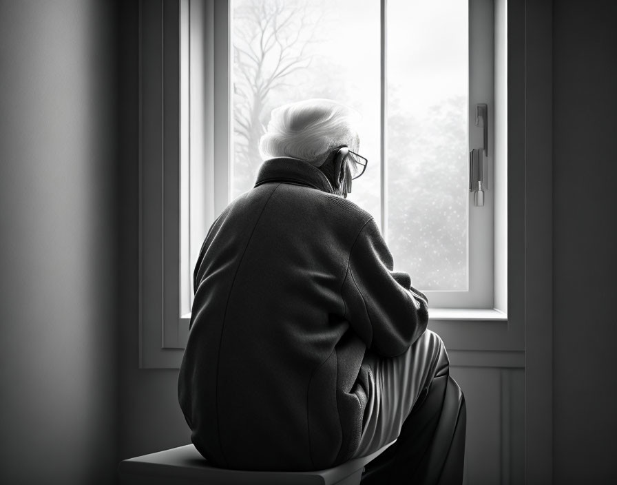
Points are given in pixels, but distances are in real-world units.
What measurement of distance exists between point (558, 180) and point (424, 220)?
442 millimetres

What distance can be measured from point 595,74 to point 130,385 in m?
1.66

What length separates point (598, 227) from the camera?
1.60 meters

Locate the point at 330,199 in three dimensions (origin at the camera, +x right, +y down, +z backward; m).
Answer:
(0.05, -0.09, -1.15)

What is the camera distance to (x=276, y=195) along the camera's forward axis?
1140 millimetres

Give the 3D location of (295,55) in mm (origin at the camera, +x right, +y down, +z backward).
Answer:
(-46, -646, -1945)

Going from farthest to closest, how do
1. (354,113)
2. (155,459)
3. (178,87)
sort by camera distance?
(178,87), (354,113), (155,459)

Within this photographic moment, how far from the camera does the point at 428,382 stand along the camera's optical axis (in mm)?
1352

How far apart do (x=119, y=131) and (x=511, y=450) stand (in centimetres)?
151

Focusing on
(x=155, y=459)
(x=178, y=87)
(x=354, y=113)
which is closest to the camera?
(x=155, y=459)

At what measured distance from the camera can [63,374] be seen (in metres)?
1.43

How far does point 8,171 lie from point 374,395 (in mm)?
917

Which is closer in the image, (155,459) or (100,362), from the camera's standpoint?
(155,459)

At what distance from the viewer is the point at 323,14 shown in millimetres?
1938

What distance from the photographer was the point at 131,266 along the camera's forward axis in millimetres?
1747

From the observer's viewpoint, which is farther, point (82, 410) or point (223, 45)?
point (223, 45)

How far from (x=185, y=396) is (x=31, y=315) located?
456mm

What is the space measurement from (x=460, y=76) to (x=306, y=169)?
2.97ft

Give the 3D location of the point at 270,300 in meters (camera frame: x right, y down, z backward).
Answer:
(-0.07, 0.11, -1.05)

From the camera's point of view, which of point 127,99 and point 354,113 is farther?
point 127,99

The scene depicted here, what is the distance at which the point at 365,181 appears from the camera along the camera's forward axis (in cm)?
191

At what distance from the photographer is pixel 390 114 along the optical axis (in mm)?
1900

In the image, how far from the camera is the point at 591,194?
1604mm
